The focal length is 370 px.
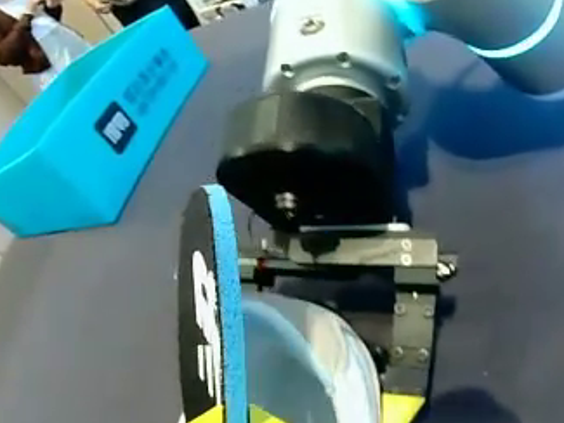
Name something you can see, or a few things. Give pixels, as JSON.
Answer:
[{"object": "thin insole", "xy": [212, 286]}]

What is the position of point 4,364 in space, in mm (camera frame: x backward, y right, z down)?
(-342, -356, 187)

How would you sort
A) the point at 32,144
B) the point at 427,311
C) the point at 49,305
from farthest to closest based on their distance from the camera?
1. the point at 32,144
2. the point at 49,305
3. the point at 427,311

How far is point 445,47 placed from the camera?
1.315ft

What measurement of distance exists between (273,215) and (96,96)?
349 mm

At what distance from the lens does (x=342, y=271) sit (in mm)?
180

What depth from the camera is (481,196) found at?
0.834 ft

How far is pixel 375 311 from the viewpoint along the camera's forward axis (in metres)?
0.23

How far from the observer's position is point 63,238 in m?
0.46

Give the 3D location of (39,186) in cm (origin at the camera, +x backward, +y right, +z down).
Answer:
(-37.8, -29.2, -4.1)

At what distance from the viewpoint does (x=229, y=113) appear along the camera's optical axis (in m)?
0.15

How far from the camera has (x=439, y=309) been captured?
0.21 m

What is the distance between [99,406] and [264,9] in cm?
81.8

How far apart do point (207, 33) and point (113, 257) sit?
63.2 cm

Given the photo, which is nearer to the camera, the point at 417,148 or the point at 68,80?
the point at 417,148

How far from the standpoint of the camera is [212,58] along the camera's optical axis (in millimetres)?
651

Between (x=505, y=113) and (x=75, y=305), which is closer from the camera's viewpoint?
(x=505, y=113)

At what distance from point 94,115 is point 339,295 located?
35.4 centimetres
